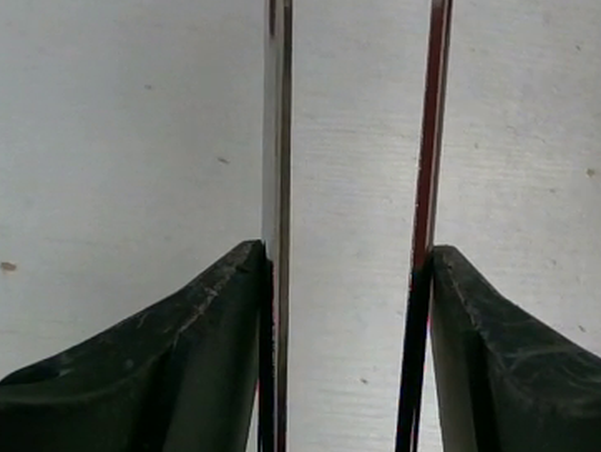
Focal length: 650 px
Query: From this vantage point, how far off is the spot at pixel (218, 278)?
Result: That's 12.2 centimetres.
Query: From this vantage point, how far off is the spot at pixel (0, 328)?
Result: That's 30.9 centimetres.
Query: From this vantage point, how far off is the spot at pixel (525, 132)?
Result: That's 30.3 centimetres.
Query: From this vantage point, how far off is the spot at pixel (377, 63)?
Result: That's 30.4 centimetres.
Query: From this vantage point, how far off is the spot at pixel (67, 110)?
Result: That's 30.7 centimetres.
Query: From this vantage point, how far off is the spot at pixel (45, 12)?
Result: That's 30.7 centimetres.
